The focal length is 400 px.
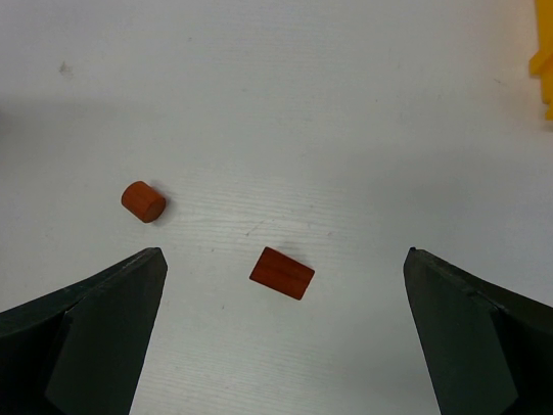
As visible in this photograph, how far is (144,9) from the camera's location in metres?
0.424

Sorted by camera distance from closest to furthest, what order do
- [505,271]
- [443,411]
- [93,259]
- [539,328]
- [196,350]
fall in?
1. [539,328]
2. [443,411]
3. [505,271]
4. [196,350]
5. [93,259]

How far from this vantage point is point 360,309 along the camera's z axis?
34.2cm

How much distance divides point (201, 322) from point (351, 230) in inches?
6.14

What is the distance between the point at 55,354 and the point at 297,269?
0.270 meters

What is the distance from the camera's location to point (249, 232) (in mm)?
368

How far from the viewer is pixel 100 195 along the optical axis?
39.8 cm

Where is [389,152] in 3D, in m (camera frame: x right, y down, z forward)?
(0.102, -0.049, 0.359)

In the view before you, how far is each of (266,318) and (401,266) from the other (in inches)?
4.91

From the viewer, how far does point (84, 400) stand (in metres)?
0.093

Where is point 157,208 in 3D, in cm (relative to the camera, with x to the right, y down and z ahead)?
(-10.9, 0.0, 37.3)

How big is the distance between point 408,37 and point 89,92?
325mm

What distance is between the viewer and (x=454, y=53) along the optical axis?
36.3 cm

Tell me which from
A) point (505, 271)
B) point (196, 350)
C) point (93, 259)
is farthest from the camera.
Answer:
point (93, 259)

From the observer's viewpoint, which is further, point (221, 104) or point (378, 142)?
point (221, 104)

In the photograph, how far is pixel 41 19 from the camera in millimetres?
444

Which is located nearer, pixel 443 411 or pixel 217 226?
pixel 443 411

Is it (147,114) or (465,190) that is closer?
(465,190)

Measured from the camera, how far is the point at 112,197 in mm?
395

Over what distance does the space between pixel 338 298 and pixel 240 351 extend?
0.097 meters

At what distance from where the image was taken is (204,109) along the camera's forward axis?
0.394 m

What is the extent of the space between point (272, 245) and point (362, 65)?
0.188m

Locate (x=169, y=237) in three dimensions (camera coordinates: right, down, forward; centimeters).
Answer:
(-10.1, 2.8, 37.9)
